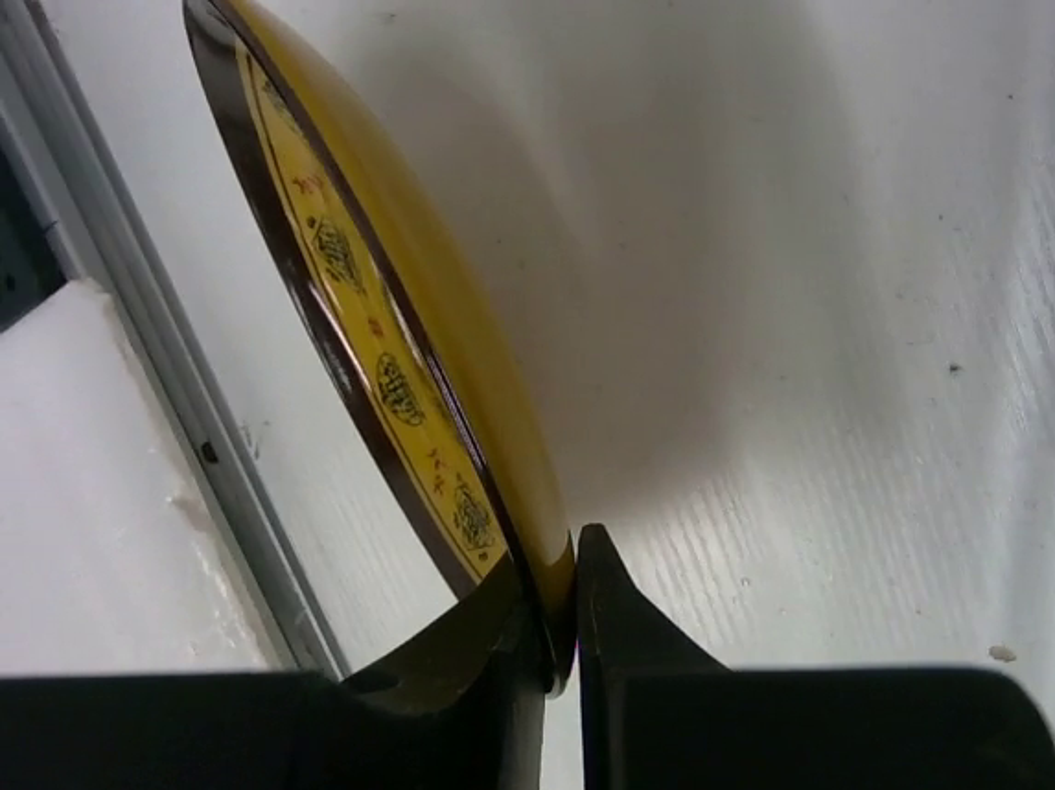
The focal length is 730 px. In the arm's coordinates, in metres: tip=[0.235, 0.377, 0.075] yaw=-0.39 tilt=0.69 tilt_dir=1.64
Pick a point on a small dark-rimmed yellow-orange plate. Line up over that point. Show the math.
Small dark-rimmed yellow-orange plate: pixel (452, 483)
Where the gripper would land: (640, 470)
Error right in the picture ≈ -0.024 m
Error up in the picture ≈ 0.011 m
Picture right, in the arm's axes = (cos(yaw), sin(yaw)) = (cos(-0.39), sin(-0.39)) = (0.925, -0.380)
Picture up, in the arm's axes = (-sin(yaw), cos(yaw)) = (0.380, 0.925)
Move = error right × picture right + error up × picture up = -0.024 × (0.925, -0.380) + 0.011 × (0.380, 0.925) = (-0.018, 0.019) m
Goal = tip + move = (0.235, 0.377) + (-0.018, 0.019) = (0.217, 0.396) m
Length of the move = √((-0.018)² + 0.019²) = 0.026 m
Lined up to begin with (within 0.02 m)? 0.026 ≥ 0.02, so no
